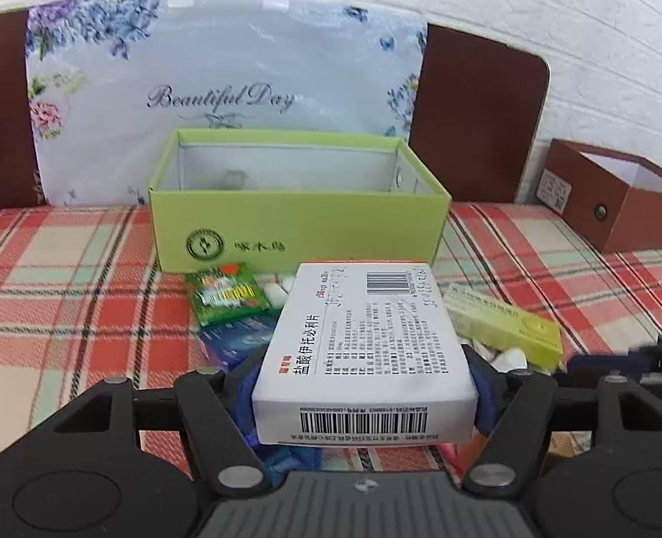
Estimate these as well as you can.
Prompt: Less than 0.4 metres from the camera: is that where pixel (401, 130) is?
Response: no

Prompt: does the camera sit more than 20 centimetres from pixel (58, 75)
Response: yes

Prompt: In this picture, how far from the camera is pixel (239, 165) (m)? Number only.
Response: 0.490

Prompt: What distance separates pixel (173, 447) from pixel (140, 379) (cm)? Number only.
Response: 6.5

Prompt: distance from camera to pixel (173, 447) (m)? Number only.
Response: 0.251

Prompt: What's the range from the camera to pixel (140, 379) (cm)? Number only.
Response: 29.0

